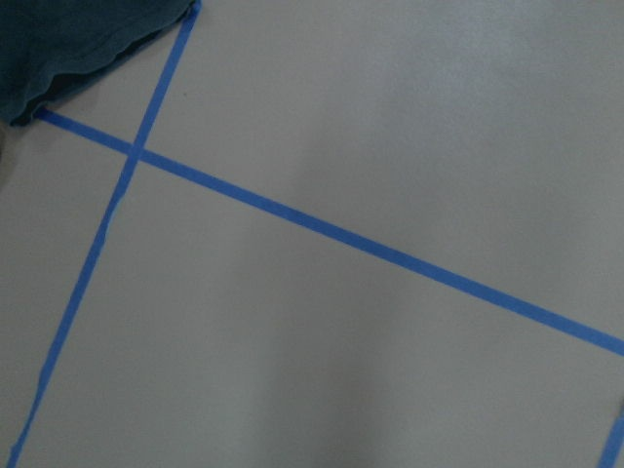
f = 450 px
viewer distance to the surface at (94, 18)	372 millimetres.
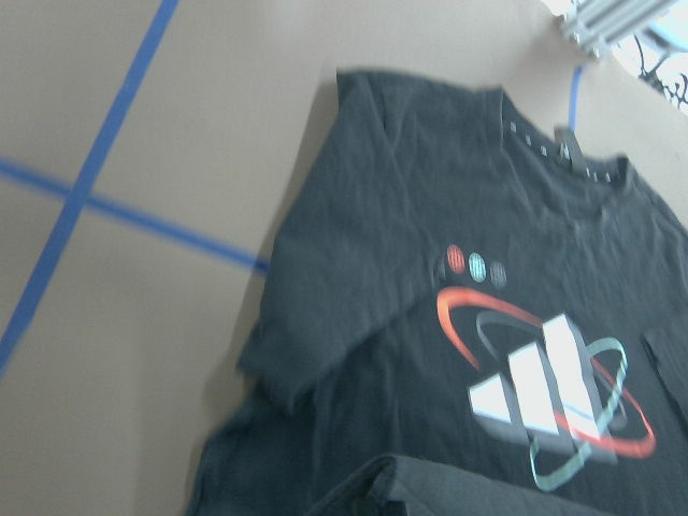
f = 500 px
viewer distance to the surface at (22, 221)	283 millimetres.
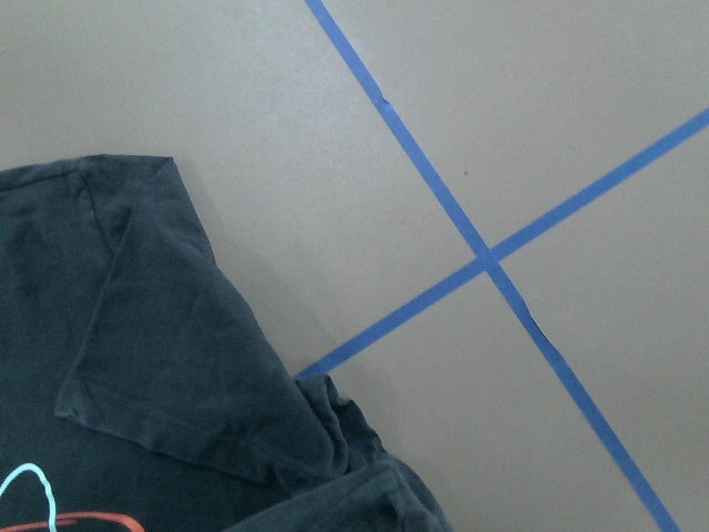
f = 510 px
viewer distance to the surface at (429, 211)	348 millimetres.
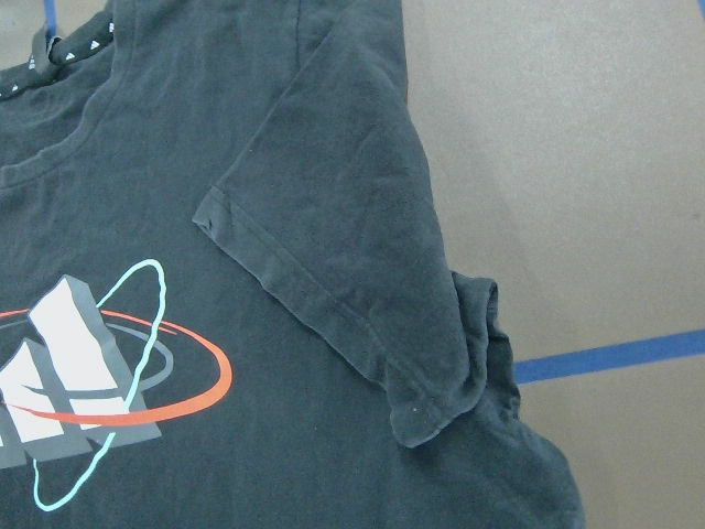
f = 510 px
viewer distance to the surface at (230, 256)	291 millimetres.
